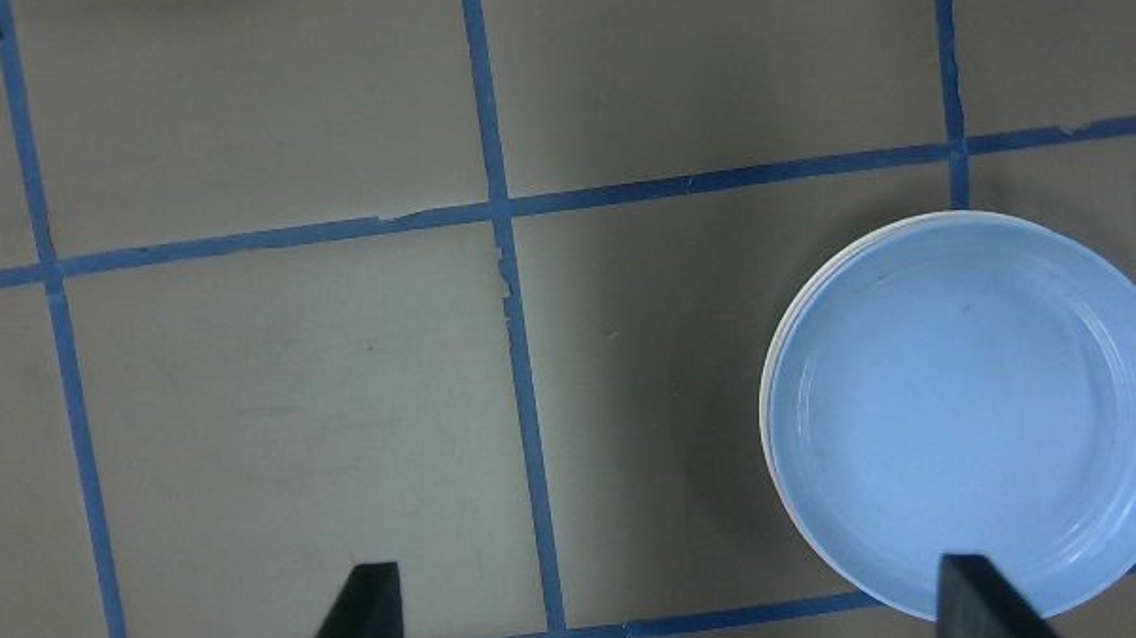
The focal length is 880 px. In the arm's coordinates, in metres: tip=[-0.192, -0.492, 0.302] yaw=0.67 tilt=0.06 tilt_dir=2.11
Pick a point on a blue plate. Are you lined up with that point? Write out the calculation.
Blue plate: at (972, 377)
Where the gripper would land: (619, 339)
Error right in the picture ≈ 0.188 m
Error up in the picture ≈ -0.023 m
Picture right, in the arm's axes = (cos(yaw), sin(yaw)) = (cos(0.67), sin(0.67)) = (0.784, 0.621)
Picture up, in the arm's axes = (-sin(yaw), cos(yaw)) = (-0.621, 0.784)
Move = error right × picture right + error up × picture up = 0.188 × (0.784, 0.621) + (-0.023) × (-0.621, 0.784) = (0.162, 0.099) m
Goal = tip + move = (-0.192, -0.492) + (0.162, 0.099) = (-0.030, -0.393) m
Length of the move = √(0.162² + 0.099²) = 0.190 m
Lined up (within 0.02 m)? 0.190 ≥ 0.02, so no
